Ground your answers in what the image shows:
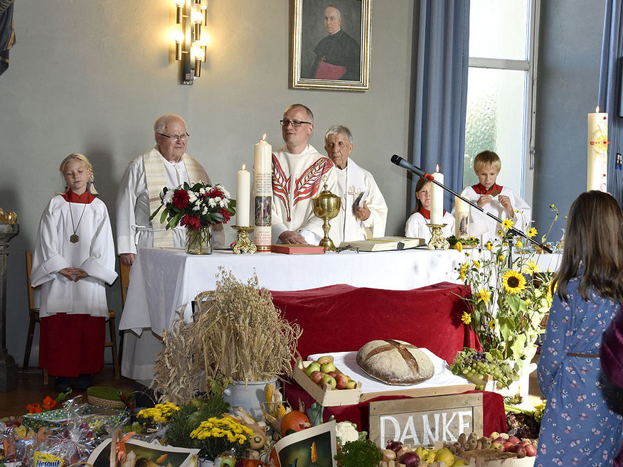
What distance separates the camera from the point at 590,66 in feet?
22.7

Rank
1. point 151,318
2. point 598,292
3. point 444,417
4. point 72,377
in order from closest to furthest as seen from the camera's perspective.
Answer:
point 598,292 → point 444,417 → point 151,318 → point 72,377

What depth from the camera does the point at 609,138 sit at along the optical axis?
22.1 feet

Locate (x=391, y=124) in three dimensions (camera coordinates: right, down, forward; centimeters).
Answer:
(73, -100, 668)

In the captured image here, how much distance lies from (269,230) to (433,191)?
3.31 ft

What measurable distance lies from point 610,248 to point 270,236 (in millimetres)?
1688

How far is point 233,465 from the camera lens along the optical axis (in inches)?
106

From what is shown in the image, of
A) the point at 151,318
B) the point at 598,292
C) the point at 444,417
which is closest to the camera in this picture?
the point at 598,292

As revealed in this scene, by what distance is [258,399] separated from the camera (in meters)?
3.05

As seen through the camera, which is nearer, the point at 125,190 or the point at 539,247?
the point at 539,247

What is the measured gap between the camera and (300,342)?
3.41 meters

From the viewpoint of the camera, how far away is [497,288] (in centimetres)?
395

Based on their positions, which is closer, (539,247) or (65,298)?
(539,247)

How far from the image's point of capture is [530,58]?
288 inches

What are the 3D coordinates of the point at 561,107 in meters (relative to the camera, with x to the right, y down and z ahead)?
(2.45, -1.23, 7.14)

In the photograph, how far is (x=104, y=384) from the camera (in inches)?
210

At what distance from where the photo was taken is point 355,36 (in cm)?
646

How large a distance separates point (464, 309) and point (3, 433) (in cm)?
231

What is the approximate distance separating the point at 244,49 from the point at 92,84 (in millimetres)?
1302

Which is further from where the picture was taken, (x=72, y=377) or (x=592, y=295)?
(x=72, y=377)

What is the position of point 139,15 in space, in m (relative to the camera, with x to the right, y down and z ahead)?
(-1.42, -1.80, 6.02)

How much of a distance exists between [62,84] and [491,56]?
13.4ft

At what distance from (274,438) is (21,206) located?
3793 millimetres
